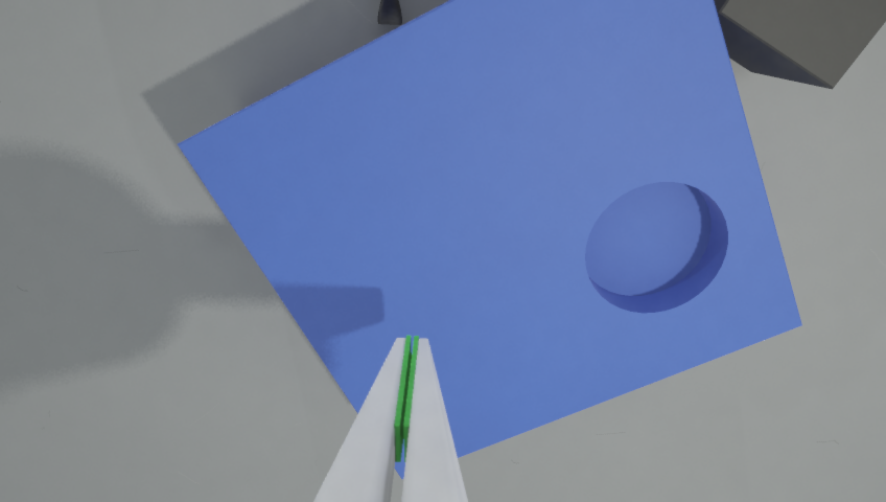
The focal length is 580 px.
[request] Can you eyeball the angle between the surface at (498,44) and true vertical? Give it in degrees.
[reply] 90°
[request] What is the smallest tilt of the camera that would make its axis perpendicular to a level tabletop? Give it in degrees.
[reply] 23°
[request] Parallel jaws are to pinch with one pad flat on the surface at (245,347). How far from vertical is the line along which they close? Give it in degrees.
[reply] 0°
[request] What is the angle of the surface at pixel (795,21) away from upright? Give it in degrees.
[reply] 90°
